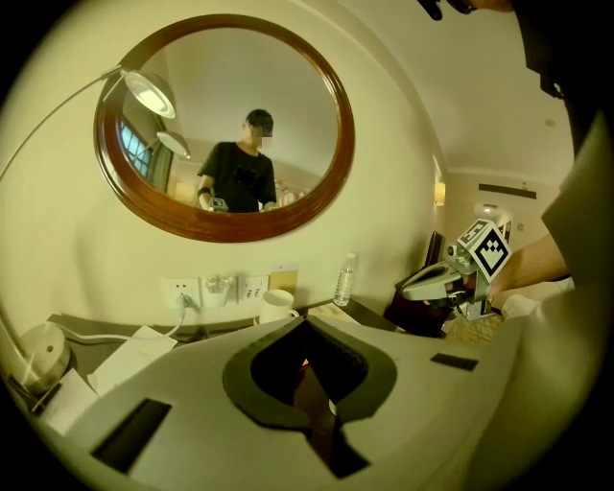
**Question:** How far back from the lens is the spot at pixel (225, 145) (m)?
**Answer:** Around 0.285 meters.

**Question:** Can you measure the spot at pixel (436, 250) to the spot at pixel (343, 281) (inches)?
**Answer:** About 55.1 inches, straight-line.

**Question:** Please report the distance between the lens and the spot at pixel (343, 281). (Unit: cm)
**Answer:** 56.0 centimeters or so.

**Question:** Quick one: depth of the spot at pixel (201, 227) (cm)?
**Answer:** Its depth is about 28.0 centimeters.

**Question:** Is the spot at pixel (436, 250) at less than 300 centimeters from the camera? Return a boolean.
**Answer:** true

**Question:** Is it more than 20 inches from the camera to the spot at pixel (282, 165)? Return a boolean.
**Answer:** false

